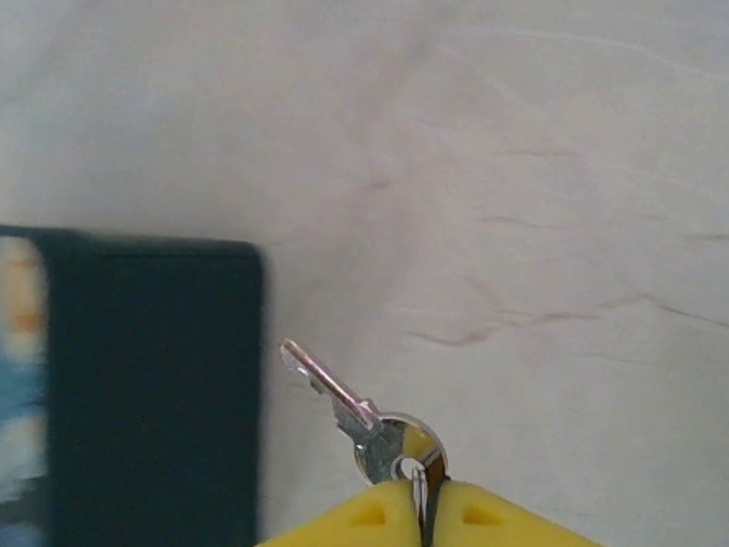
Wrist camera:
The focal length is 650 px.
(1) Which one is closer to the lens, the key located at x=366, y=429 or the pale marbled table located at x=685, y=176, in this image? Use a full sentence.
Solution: Checking the key located at x=366, y=429 against the pale marbled table located at x=685, y=176, the one with less depth is the key.
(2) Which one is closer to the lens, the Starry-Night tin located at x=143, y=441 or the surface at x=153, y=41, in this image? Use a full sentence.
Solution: Checking the Starry-Night tin located at x=143, y=441 against the surface at x=153, y=41, the one with less depth is the Starry-Night tin located at x=143, y=441.
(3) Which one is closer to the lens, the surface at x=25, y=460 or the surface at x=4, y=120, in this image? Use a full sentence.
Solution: Checking the surface at x=25, y=460 against the surface at x=4, y=120, the one with less depth is the surface at x=25, y=460.
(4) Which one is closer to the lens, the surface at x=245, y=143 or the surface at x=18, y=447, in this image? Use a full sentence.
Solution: Checking the surface at x=245, y=143 against the surface at x=18, y=447, the one with less depth is the surface at x=18, y=447.
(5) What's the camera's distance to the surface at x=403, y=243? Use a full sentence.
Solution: The distance from the camera to the surface at x=403, y=243 is 0.186 meters.
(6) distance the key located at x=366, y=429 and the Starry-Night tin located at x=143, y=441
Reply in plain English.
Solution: Straight-line distance, the key located at x=366, y=429 to the Starry-Night tin located at x=143, y=441: 0.122 meters.
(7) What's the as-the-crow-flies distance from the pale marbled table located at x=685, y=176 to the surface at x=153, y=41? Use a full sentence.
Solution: A straight line from the pale marbled table located at x=685, y=176 to the surface at x=153, y=41 would be 0.219 meters long.
